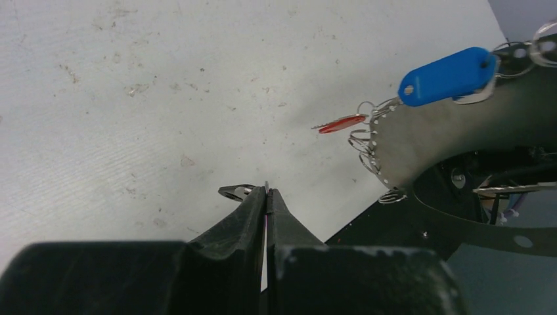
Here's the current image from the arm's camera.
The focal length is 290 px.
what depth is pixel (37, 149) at 0.221 m from the camera.
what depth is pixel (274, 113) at 0.312 m from the camera.
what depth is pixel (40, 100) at 0.227 m from the camera.
